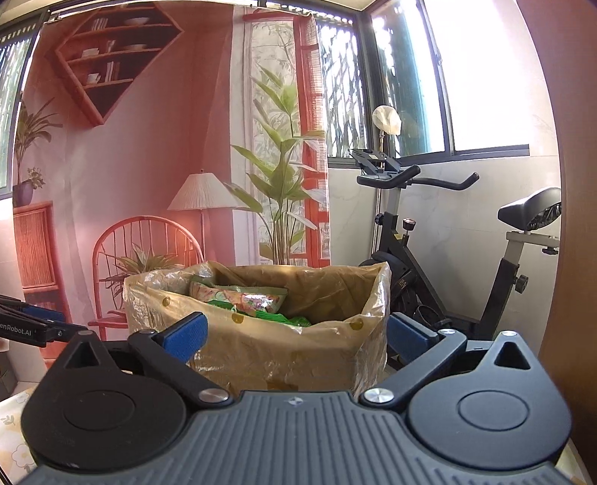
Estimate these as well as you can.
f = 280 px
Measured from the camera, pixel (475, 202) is 1010 mm away.
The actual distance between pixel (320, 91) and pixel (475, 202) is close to 790 mm.
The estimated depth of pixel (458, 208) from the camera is 1101 mm.
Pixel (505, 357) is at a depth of 68 mm.
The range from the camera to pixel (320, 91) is 1029 mm.
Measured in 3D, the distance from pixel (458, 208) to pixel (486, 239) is 198 mm.
